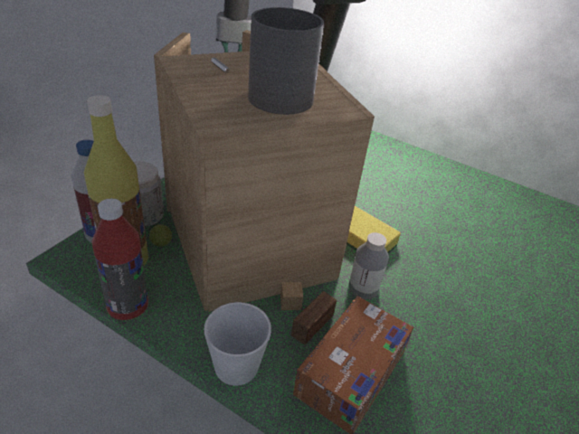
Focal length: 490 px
Input: How far is the block at column 291, row 296 located from the cup at column 237, row 338?
Output: approximately 0.114 m
Input: What's nearer the camera in this picture, the mug at column 283, row 59 or the cup at column 237, row 338?
Output: the mug
Input: Say whether the bottle at column 112, row 170 is located less than 1 m from the camera that shot this.
Output: yes
Input: What's the camera depth reading for the block at column 291, row 296?
Output: approximately 0.778 m
Input: Does the camera see pixel column 386, row 245 from a shorter distance than pixel column 326, row 337?
Output: no
Input: Taking depth into account, what's the distance between the mug at column 283, row 59 and the bottle at column 112, row 170?
Output: approximately 0.299 m
